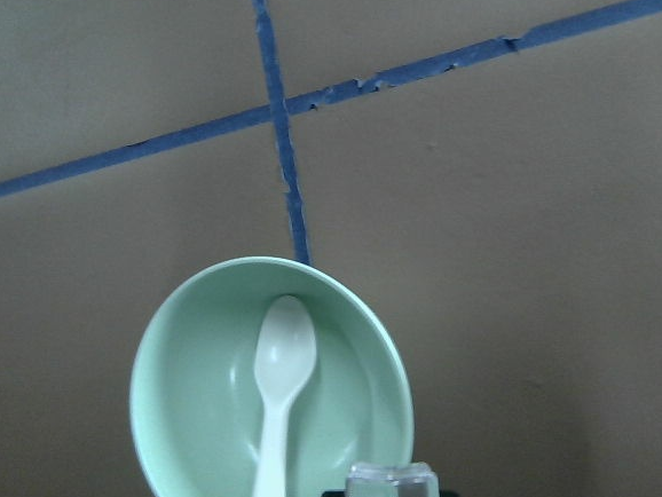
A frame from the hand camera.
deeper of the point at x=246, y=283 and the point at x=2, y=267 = point at x=2, y=267
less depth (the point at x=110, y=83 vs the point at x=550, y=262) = point at x=550, y=262
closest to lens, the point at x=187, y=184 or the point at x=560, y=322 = point at x=560, y=322
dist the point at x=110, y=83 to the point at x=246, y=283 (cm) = 18
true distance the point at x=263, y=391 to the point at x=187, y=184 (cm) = 13
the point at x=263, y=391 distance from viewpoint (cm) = 26
